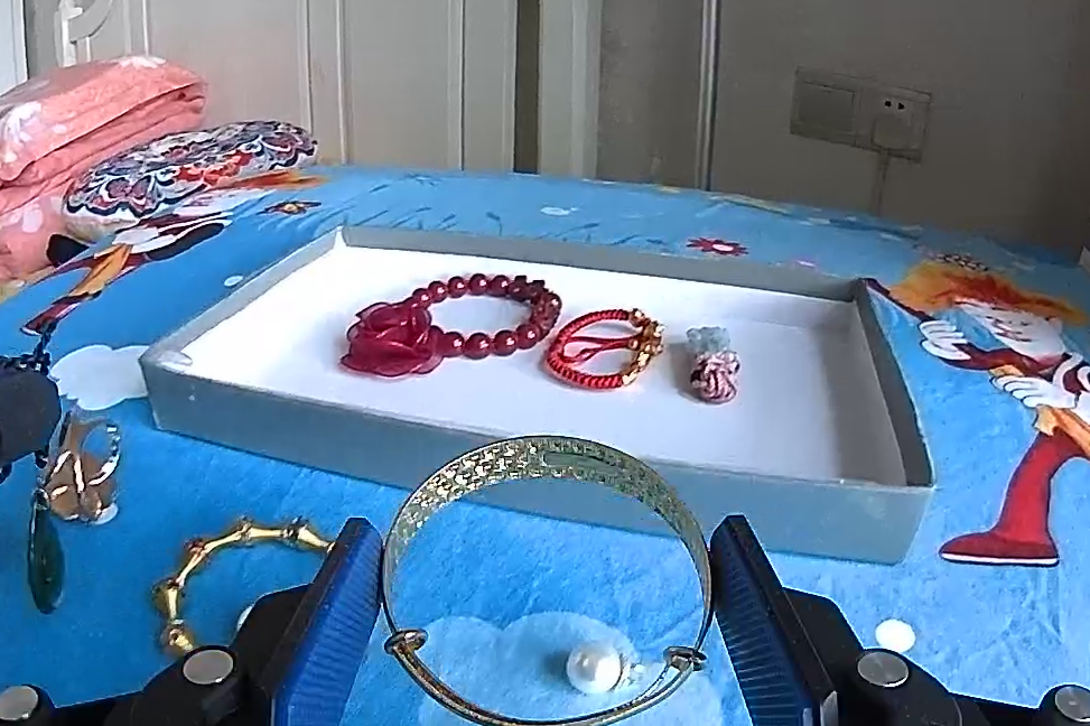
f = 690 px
- If the pearl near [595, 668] had been mistakenly moved to exactly where the red fabric rose near [396, 338] is, which way would it need to go back in the image, left or right?
= right
- If the pearl should be pushed toward the red fabric rose near [396, 338], do the fingers go on its right or left side in the camera image?
= right
- If objects were handed over in order from the top of the image to the bottom, which of the pearl or the red fabric rose near [396, 338] would be handed over first?
= the red fabric rose
- Picture a shutter sliding down over the image from the top. Which gets covered first: the red fabric rose near [396, 338] or the pearl?
= the red fabric rose
